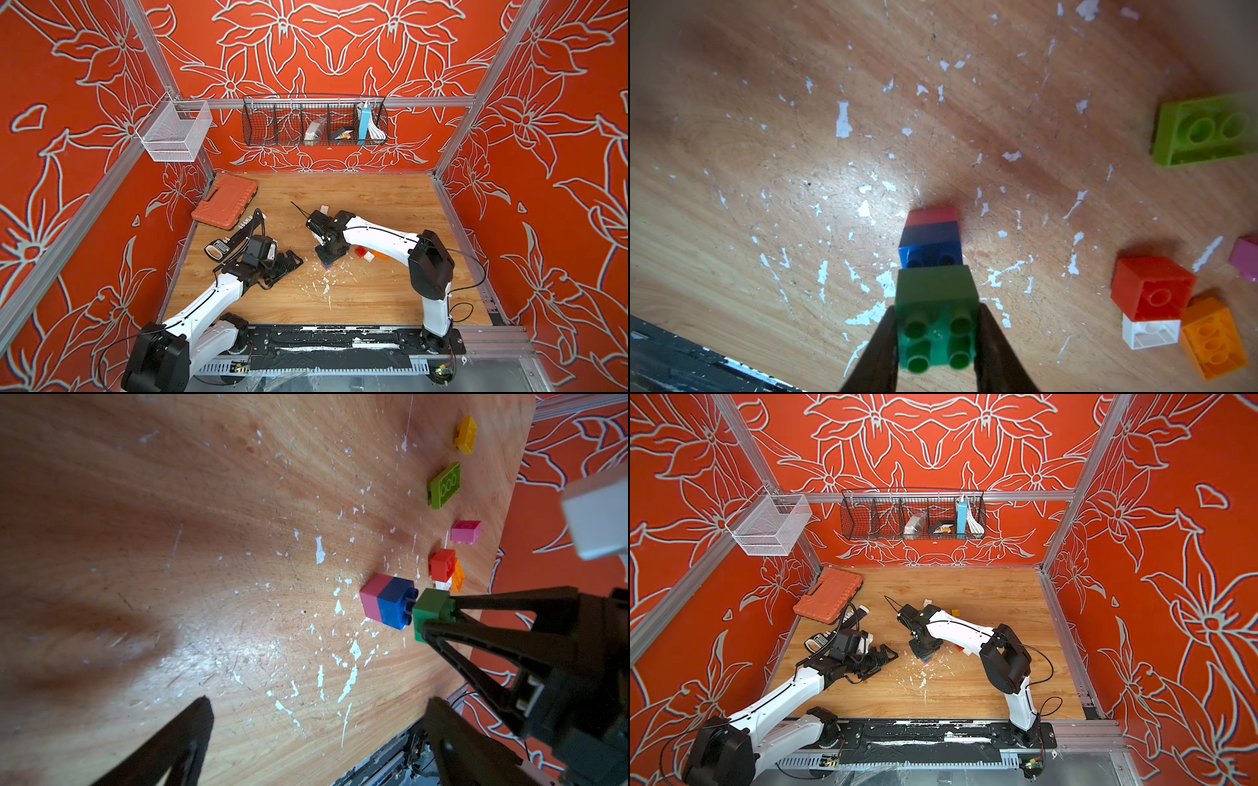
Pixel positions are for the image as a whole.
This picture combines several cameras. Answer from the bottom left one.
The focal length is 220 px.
is it lined up with the blue brick at (395, 606) within 3 cm or not
(Y/N)
Answer:
N
Is 6 cm more than the distance from the fingertips to the green brick at (431, 611)? (Y/N)
Answer:
N
How far forward until the jaws are level with the blue brick at (395, 606)? (in centimeters)
Answer:
9.4
